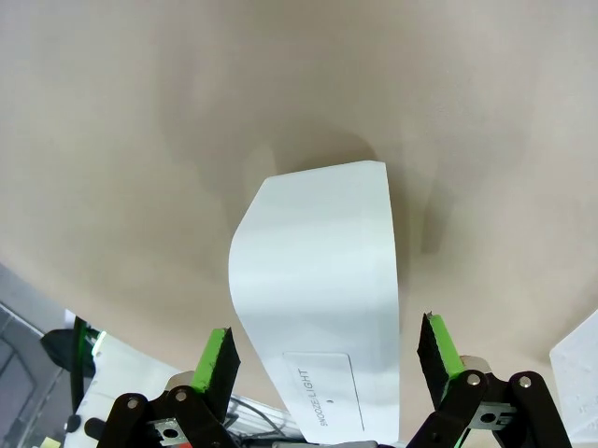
- how about the surface at (x=500, y=309), is it farther than 40 cm from the camera
- No.
- Under 5.7 cm from the camera, the surface at (x=257, y=217)?
- No.
- Where along the depth axis is the surface at (x=271, y=58), counting from the camera? I need it in cm. Reply in plain English.
- About 12.1 cm.
- Where along the depth axis is the surface at (x=234, y=129), counting from the camera? I need it in cm. Reply in plain English.
- That's 14.0 cm.
- The surface at (x=95, y=386) — depth? I need it in cm. Reply in plain English.
- 31.6 cm from the camera.
- Distance of the surface at (x=296, y=27) from the lens? I need it in cm. Reply in plain English.
- About 11.3 cm from the camera.
